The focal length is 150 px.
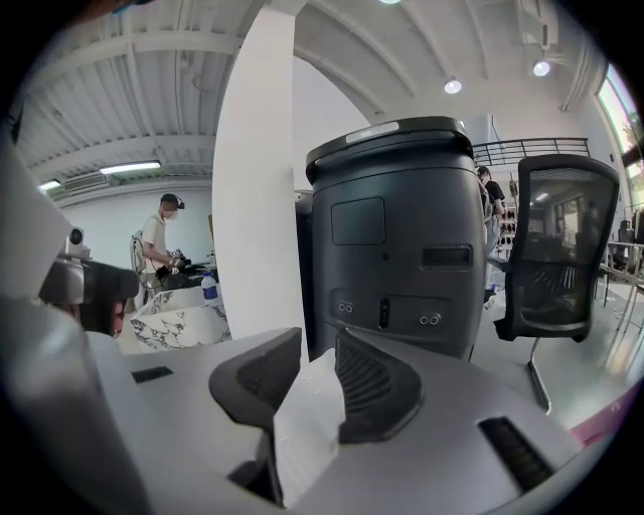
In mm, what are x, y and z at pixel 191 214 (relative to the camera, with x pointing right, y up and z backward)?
(-3003, 919, -2787)

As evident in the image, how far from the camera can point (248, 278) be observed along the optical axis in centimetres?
38.1

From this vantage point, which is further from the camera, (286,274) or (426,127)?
(286,274)

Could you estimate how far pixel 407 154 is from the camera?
30.1 cm

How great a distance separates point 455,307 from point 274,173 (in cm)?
61.0

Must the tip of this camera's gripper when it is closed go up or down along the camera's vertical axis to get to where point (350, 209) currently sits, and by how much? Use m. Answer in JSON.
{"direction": "up", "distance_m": 0.177}

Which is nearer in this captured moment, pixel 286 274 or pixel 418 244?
pixel 418 244

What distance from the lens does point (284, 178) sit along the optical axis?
43.2 cm

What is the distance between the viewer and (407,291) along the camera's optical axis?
34.7 centimetres

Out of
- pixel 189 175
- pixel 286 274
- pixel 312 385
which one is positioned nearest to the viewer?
pixel 312 385

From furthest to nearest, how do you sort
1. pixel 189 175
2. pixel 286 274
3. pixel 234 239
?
pixel 189 175, pixel 286 274, pixel 234 239

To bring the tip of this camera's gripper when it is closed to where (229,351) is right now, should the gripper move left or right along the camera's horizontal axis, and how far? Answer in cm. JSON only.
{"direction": "left", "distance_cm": 3.5}

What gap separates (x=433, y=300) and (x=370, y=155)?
0.392 m

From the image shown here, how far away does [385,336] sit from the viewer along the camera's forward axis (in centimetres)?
38.0

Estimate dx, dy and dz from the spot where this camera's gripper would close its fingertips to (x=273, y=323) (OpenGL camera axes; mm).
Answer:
(-145, -156, -322)

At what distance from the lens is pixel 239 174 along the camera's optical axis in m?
0.348

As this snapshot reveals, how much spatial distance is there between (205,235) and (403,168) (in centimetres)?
394.7

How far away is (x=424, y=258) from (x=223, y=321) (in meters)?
0.806

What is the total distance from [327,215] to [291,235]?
12.7cm

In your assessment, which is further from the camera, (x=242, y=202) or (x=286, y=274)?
(x=286, y=274)

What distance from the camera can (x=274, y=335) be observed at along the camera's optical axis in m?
0.089

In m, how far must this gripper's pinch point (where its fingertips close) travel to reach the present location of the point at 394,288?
0.320

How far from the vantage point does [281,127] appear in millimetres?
405

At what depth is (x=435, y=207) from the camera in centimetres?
29.9

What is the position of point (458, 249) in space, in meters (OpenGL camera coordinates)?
(0.315, 0.012, -0.287)

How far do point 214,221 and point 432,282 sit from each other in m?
0.545

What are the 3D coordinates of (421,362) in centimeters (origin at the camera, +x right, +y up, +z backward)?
(4.1, -4.5, -4.9)
